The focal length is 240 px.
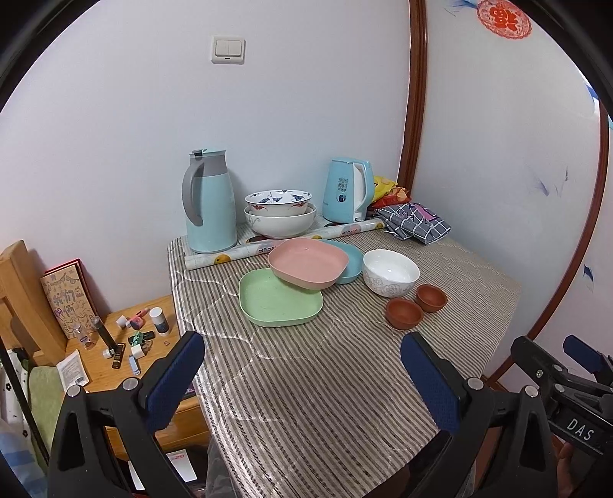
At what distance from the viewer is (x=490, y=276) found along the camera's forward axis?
563 mm

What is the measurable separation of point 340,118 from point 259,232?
1.599 ft

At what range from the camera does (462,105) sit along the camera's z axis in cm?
61.0

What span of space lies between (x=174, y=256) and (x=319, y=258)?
35.0cm

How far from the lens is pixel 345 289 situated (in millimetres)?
472

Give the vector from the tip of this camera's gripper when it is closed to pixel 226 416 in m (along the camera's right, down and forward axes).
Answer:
(-0.095, 0.154, 0.110)

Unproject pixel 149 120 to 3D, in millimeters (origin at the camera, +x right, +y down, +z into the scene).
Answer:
(-371, -353, 396)

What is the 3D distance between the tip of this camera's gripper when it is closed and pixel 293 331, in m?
0.252

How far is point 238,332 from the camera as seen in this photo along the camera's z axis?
360mm

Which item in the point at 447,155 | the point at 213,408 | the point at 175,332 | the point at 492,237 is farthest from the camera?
the point at 447,155

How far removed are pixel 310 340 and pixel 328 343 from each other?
29mm

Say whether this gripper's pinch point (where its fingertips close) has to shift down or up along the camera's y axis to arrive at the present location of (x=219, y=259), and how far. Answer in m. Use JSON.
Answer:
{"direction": "up", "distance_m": 0.049}

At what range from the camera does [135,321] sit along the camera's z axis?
517 mm

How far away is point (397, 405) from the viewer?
0.872 ft

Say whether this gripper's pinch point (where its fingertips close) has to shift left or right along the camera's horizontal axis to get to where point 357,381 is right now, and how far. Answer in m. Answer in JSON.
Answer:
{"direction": "right", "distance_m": 0.078}

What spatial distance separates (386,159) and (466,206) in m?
0.393

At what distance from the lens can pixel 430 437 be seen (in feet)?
0.718

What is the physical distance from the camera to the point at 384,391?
0.286 metres

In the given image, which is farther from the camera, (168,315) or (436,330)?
(168,315)

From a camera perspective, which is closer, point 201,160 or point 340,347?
point 340,347

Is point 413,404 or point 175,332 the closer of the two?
point 413,404

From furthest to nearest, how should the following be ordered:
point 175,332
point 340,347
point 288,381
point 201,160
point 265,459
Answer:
point 175,332, point 201,160, point 340,347, point 288,381, point 265,459

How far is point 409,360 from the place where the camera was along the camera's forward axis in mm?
99

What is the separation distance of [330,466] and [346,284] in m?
0.352

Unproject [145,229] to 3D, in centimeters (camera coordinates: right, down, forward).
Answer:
(-42.4, -10.0, 52.9)

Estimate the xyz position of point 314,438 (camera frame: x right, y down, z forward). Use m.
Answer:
(0.014, 0.207, 0.227)

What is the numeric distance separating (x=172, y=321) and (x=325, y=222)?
55.2cm
